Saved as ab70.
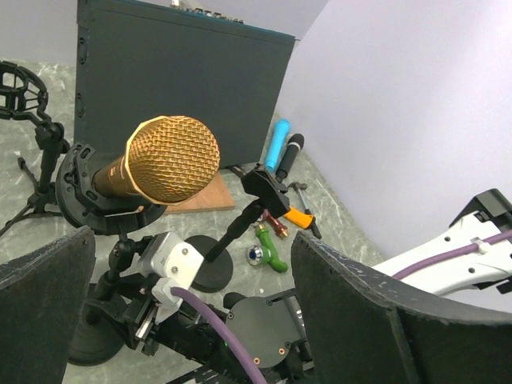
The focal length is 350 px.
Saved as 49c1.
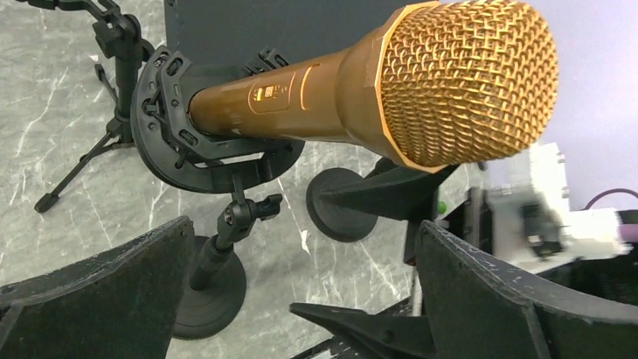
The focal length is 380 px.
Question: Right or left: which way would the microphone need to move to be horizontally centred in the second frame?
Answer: left

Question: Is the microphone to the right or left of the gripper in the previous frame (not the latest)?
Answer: left

